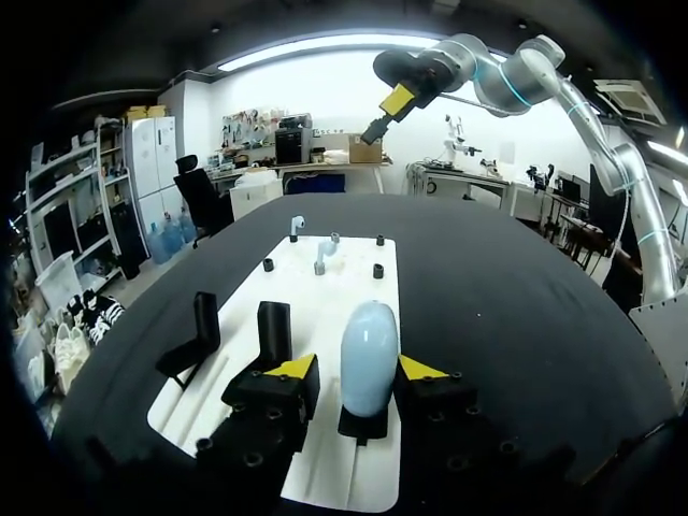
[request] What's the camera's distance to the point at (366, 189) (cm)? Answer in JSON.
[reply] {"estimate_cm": 298.7}
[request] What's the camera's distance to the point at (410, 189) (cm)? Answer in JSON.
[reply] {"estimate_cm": 277.7}
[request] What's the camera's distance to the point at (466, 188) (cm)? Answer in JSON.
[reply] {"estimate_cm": 274.6}
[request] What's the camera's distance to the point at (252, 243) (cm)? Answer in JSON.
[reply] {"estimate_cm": 32.8}
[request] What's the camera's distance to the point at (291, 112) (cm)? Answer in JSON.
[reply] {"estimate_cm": 248.1}
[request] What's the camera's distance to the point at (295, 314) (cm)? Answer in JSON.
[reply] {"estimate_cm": 18.1}
